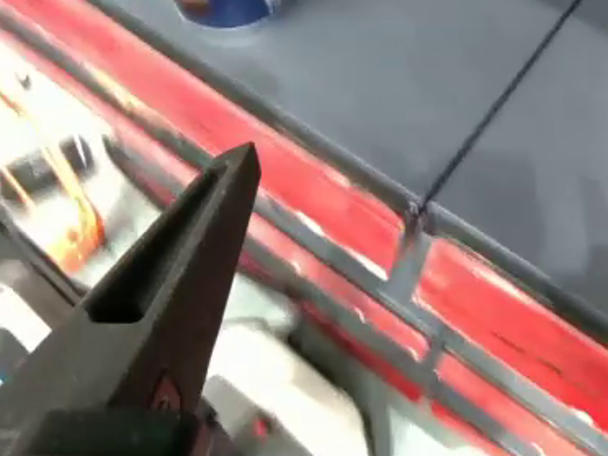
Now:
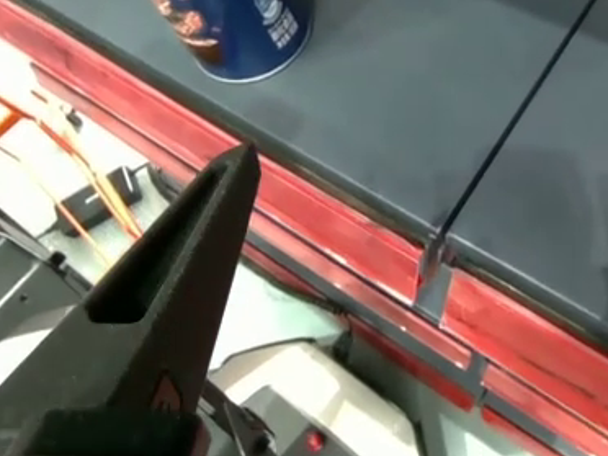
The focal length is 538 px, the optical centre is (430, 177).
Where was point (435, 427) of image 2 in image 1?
[383, 418]
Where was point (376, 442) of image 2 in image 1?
[325, 432]
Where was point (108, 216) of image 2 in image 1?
[54, 182]
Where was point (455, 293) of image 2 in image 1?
[432, 266]
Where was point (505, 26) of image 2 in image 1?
[500, 5]
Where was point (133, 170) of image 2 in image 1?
[86, 139]
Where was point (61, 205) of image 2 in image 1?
[4, 168]
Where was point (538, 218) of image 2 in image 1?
[521, 194]
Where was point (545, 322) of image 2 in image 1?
[522, 297]
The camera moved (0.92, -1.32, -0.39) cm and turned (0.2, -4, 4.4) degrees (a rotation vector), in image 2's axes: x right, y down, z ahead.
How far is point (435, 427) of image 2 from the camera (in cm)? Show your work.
In image 1: (383, 418)
Lens distortion: small
Without the rotation = (383, 418) rotated by (-0.2, 4, -4.4) degrees = (439, 421)
Shift in y = 421 - 427 = -6 px, too small to triangulate
Depth ≈ 103.5 cm
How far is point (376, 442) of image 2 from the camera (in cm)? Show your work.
In image 1: (325, 432)
Lens distortion: small
Without the rotation = (325, 432) rotated by (-0.2, 4, -4.4) degrees = (383, 438)
Shift in x = 383 - 376 = 7 px, too small to triangulate
Depth ≈ 96.1 cm
